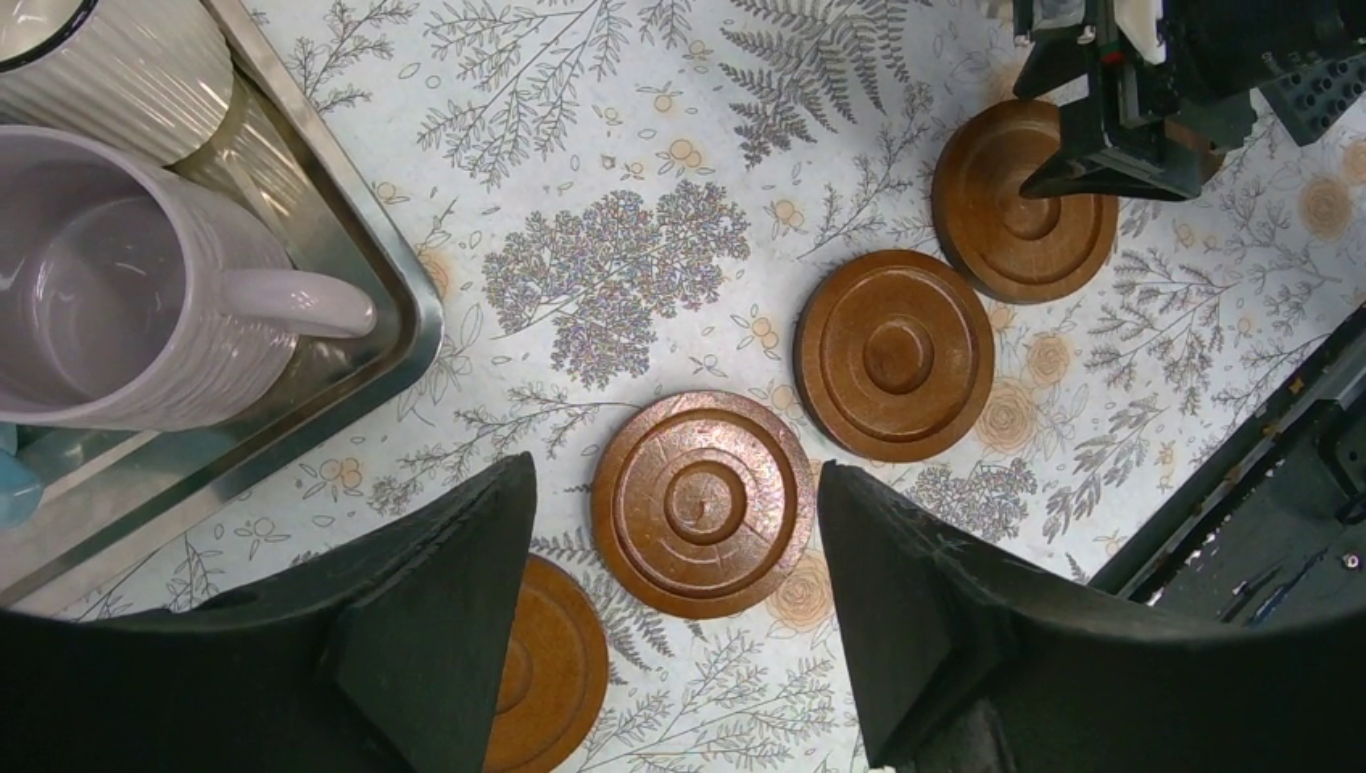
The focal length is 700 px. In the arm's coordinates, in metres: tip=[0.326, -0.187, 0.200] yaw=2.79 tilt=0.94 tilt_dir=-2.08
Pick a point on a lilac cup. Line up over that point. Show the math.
Lilac cup: pixel (97, 306)
Going straight down, the gripper lands at: (601, 453)
Offset right in the image ~ -0.209 m
Offset up in the image ~ 0.061 m
Image right, in the arm's axes = (cos(yaw), sin(yaw)) = (cos(2.79), sin(2.79)) = (-0.939, 0.344)
Image up, in the arm's axes = (-sin(yaw), cos(yaw)) = (-0.344, -0.939)
Move = offset right * image right + offset up * image up = -0.209 * (-0.939, 0.344) + 0.061 * (-0.344, -0.939) = (0.175, -0.129) m
Goal = tip + move = (0.326, -0.187) + (0.175, -0.129) = (0.501, -0.316) m
Length of the move = sqrt(0.175**2 + (-0.129)**2) = 0.217 m
Lined up before the move (within 0.02 m)? 0.217 >= 0.02, so no
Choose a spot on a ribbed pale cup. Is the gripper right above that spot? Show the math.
Ribbed pale cup: pixel (111, 65)
Going straight down, the gripper lands at: (601, 453)
Offset right in the image ~ -0.166 m
Offset up in the image ~ 0.129 m
Image right, in the arm's axes = (cos(yaw), sin(yaw)) = (cos(2.79), sin(2.79)) = (-0.939, 0.344)
Image up, in the arm's axes = (-sin(yaw), cos(yaw)) = (-0.344, -0.939)
Move = offset right * image right + offset up * image up = -0.166 * (-0.939, 0.344) + 0.129 * (-0.344, -0.939) = (0.111, -0.178) m
Goal = tip + move = (0.326, -0.187) + (0.111, -0.178) = (0.437, -0.365) m
Length of the move = sqrt(0.111**2 + (-0.178)**2) = 0.210 m
Lined up (within 0.02 m)? 0.210 >= 0.02, so no
